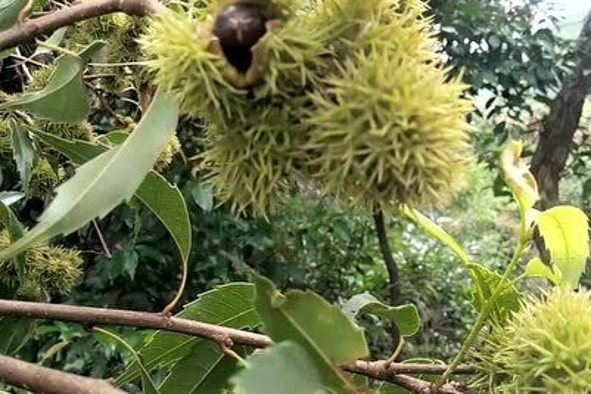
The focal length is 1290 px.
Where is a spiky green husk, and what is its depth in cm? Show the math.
Pixel: (389, 132)
Opposite edges: (305, 118), (469, 145)
Size in pixels = sqrt((469 - 305)**2 + (145 - 118)**2) = 166 px
True size ~ 4.9 cm
Distance from the camera = focal length * true size / size in pixels = 1290 * 4.9 / 166 = 38.1 cm
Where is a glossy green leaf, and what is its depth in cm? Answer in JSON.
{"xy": [105, 179], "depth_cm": 37.8}
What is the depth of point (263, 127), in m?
0.385
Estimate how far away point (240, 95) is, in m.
0.383
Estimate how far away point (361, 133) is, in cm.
37.7
